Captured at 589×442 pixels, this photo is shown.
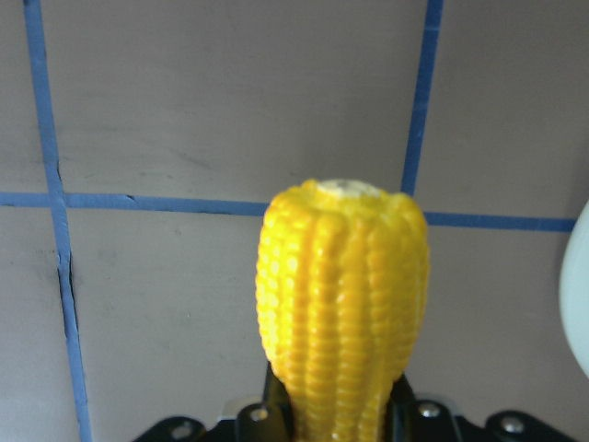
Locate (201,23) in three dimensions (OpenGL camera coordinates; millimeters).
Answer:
(-59, 119, -256)

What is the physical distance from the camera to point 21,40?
25.7 cm

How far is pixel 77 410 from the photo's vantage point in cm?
34.5

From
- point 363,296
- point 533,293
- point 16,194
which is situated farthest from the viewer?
point 533,293

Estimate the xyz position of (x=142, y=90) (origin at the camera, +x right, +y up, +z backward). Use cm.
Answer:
(-9.8, 8.2, -26.8)

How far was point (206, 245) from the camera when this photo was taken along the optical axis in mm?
302

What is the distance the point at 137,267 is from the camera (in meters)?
0.31

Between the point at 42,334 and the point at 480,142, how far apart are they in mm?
347

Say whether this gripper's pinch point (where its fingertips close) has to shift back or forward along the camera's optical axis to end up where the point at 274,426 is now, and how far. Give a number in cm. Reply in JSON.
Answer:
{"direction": "back", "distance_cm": 5.3}

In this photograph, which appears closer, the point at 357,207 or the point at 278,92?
the point at 357,207

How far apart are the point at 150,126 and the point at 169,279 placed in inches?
4.30

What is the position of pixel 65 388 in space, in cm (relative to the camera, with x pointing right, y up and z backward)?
(-18.6, -13.4, -33.8)

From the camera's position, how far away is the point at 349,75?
0.27m

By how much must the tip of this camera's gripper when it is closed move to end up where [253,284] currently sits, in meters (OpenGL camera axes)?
(-0.045, 0.011, -0.152)

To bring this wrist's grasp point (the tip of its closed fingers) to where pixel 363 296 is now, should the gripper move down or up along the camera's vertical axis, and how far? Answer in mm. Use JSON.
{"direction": "up", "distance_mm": 39}

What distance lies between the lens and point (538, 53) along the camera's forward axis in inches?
10.43

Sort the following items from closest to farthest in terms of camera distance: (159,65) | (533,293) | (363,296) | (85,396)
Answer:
(363,296), (159,65), (533,293), (85,396)

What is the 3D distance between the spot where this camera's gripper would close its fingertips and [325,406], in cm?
4.1

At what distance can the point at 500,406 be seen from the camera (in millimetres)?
351

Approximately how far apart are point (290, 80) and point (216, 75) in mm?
46

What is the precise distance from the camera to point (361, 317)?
110 mm

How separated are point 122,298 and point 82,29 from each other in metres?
0.18

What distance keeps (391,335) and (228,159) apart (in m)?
0.20

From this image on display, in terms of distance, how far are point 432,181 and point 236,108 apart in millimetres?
140

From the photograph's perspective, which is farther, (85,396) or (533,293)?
(85,396)

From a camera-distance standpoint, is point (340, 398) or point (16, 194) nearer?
point (340, 398)

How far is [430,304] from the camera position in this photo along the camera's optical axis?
31.9 centimetres
